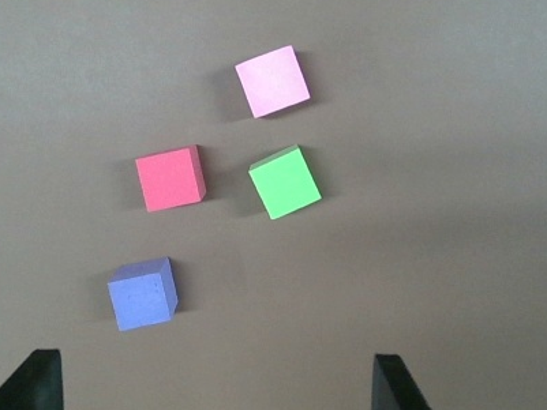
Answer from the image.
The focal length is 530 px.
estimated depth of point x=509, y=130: 63.3 cm
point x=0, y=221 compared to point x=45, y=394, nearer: point x=45, y=394
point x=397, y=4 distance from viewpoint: 60.1 cm
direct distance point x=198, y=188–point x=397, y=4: 31.0 cm
